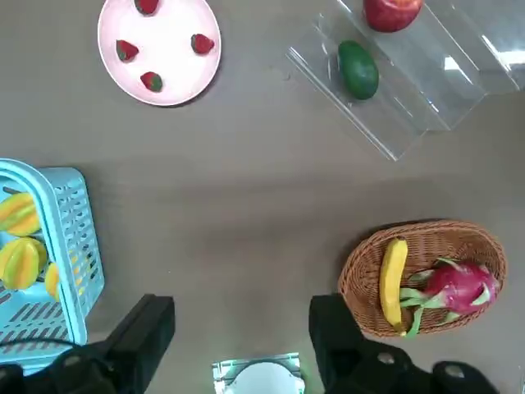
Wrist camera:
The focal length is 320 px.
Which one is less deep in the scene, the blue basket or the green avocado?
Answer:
The green avocado is closer.
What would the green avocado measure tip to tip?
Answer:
Best guess, 3.8 inches.
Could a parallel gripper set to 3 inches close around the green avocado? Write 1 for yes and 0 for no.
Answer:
1
